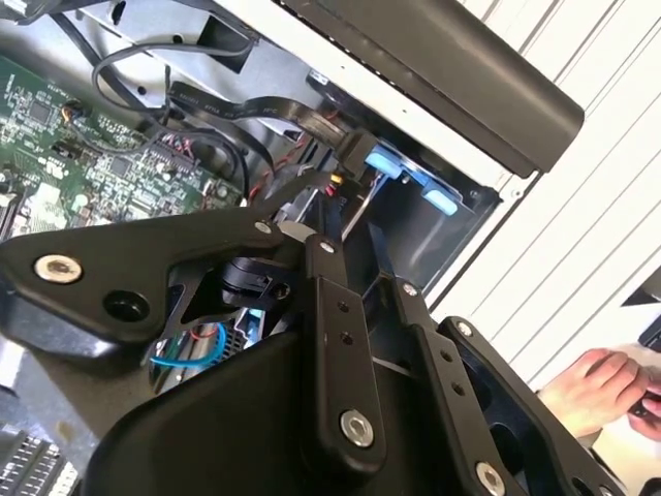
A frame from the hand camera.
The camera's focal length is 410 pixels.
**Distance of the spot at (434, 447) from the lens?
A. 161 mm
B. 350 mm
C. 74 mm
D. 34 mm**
C

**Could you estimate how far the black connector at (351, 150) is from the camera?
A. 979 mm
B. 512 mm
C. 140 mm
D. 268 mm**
C

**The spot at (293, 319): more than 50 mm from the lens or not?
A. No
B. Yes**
B

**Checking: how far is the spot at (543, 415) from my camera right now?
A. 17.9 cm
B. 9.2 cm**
B

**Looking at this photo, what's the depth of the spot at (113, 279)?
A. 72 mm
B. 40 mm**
A

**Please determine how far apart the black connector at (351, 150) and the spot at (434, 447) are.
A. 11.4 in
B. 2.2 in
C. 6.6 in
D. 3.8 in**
D

